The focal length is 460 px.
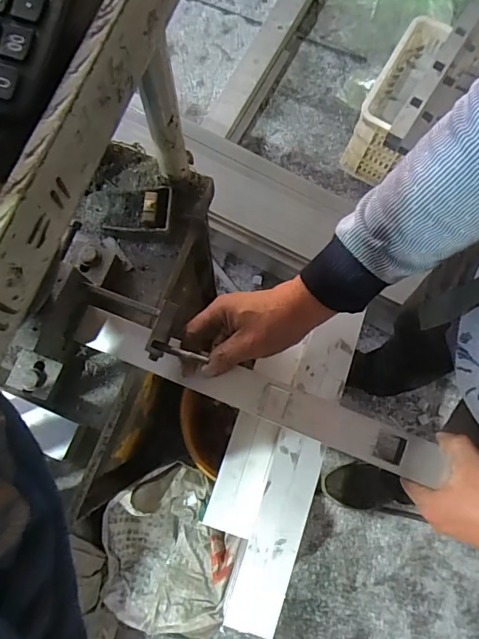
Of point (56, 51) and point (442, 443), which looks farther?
point (442, 443)

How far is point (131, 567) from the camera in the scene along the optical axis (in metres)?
0.940

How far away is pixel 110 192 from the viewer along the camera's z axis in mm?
556

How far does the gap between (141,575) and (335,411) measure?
2.345 feet

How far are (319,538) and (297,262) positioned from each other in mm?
688

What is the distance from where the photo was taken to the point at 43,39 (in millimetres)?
228

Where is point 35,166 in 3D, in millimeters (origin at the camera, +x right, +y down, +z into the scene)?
(-98, -74, 220)

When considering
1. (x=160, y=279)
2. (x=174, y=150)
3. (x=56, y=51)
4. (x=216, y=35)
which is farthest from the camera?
(x=216, y=35)

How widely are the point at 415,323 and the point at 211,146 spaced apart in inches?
24.92

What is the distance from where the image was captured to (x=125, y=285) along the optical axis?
1.774 feet

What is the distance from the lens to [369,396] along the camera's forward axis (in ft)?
3.987

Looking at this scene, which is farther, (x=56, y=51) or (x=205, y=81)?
(x=205, y=81)

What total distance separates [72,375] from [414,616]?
1074mm

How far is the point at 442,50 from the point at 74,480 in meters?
1.310

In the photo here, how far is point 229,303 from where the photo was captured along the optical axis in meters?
0.440

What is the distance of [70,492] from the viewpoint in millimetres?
500

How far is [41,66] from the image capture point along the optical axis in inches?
8.93

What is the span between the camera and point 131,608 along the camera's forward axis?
3.023ft

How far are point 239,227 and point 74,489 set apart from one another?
2.300ft

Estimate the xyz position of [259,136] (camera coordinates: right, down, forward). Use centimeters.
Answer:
(5.8, -54.2, 136.2)

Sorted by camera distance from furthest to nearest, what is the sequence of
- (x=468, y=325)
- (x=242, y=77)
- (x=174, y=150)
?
(x=242, y=77)
(x=174, y=150)
(x=468, y=325)

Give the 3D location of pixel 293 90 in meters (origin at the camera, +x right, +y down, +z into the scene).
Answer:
(0.163, -0.696, 1.398)
